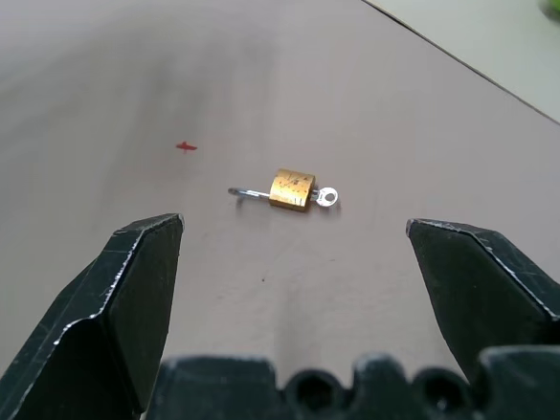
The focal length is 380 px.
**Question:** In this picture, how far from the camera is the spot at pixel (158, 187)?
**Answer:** Roughly 216 mm.

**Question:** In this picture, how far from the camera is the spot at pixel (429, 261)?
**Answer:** Roughly 93 mm.

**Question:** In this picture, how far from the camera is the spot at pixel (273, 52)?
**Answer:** Roughly 293 mm.

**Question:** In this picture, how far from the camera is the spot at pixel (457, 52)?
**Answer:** Roughly 275 mm.

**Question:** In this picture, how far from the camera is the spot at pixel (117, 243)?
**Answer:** Roughly 71 mm.

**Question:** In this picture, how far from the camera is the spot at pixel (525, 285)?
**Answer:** Roughly 64 mm.

